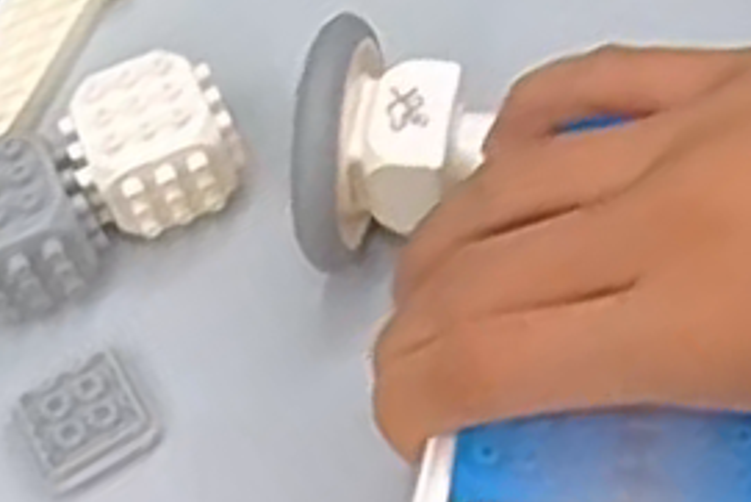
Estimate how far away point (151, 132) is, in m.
0.372
